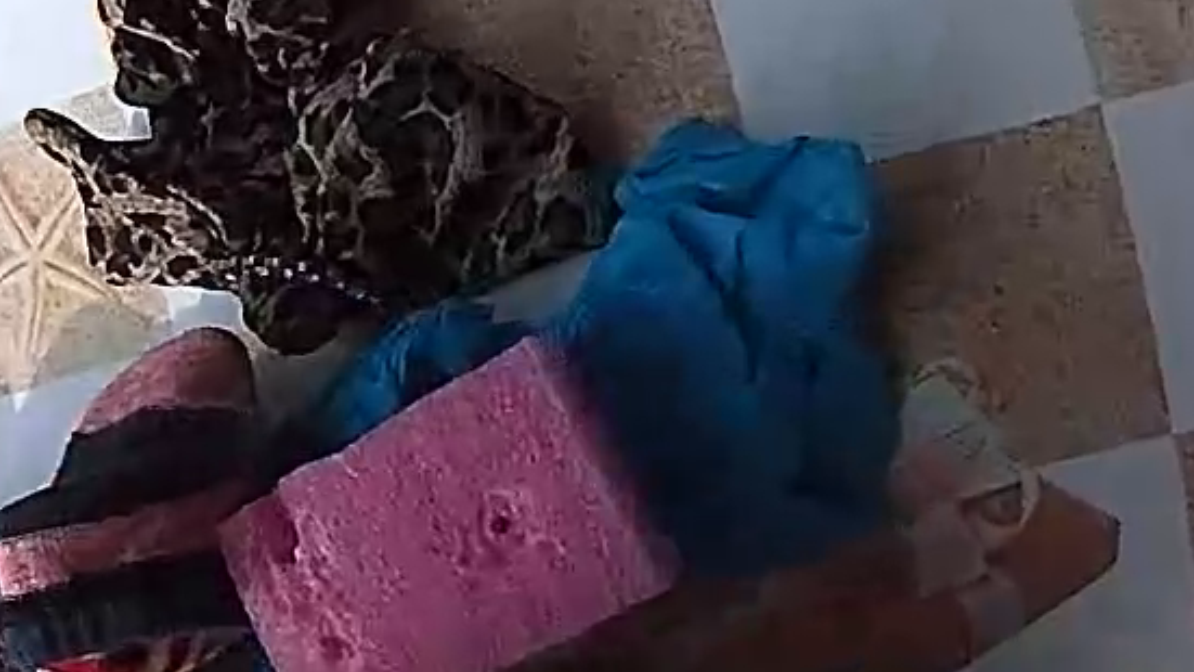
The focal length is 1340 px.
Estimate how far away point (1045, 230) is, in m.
0.232
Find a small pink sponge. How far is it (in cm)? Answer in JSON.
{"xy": [479, 530], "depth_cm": 21.5}
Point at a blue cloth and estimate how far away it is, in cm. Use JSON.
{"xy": [720, 343], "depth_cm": 22.2}
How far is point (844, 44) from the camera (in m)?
0.241
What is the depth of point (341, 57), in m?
0.252
